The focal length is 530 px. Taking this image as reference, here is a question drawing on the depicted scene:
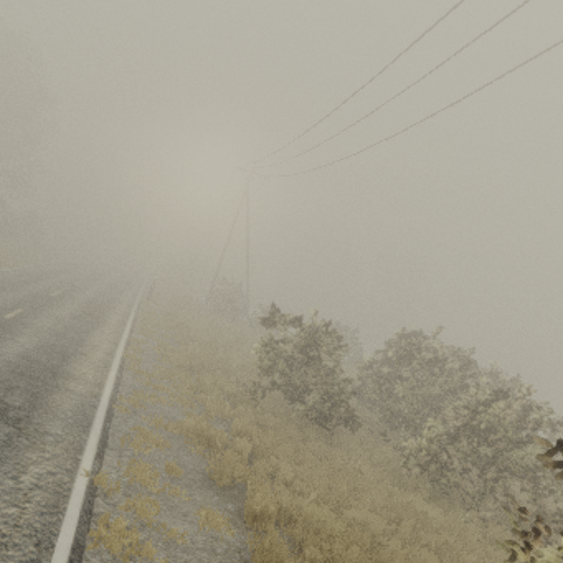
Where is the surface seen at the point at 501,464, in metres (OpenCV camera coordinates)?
(4.46, 3.74, 13.07)

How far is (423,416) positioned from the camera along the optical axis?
16048 mm

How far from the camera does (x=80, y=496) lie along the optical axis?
7288mm

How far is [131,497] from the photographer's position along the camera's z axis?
26.7 ft

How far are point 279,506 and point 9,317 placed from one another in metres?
10.5

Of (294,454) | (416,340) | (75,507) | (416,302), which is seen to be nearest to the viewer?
(75,507)

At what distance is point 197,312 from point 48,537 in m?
29.9

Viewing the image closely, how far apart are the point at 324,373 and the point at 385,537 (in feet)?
20.2

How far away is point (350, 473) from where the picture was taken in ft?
39.8

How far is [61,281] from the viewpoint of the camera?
28.2 meters

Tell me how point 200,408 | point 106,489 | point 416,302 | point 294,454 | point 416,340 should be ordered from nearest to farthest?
1. point 106,489
2. point 294,454
3. point 200,408
4. point 416,340
5. point 416,302

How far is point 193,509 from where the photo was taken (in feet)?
28.2

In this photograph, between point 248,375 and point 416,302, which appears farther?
point 416,302

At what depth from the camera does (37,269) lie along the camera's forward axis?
30.4 m

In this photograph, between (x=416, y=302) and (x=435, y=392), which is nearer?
(x=435, y=392)

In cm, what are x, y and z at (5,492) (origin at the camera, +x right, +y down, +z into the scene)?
(-345, 262, 652)

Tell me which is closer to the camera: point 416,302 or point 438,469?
point 438,469

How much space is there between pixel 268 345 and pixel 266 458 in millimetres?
3923

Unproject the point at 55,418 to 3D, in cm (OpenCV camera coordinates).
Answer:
(-409, 245, 937)

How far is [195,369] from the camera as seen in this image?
1777 centimetres

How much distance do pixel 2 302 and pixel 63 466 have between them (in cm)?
1144

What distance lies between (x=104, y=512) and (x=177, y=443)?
3.73 m
